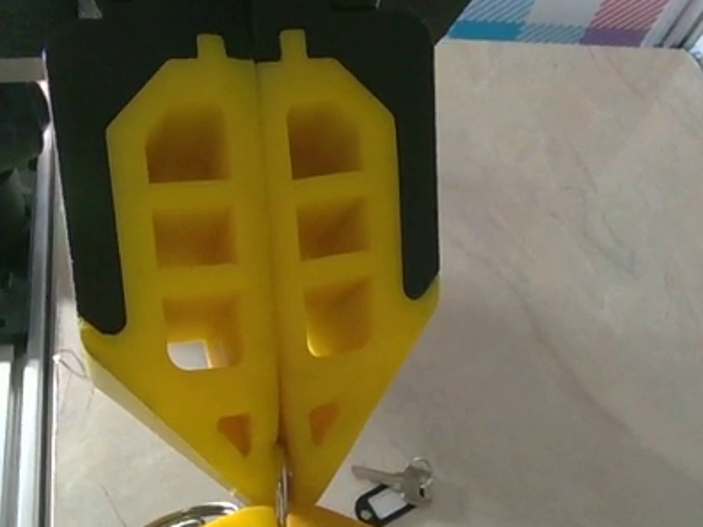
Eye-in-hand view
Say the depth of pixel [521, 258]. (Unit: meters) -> 0.591 meters
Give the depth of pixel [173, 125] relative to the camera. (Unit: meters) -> 0.088 meters
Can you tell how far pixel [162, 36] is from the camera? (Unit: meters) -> 0.086 meters
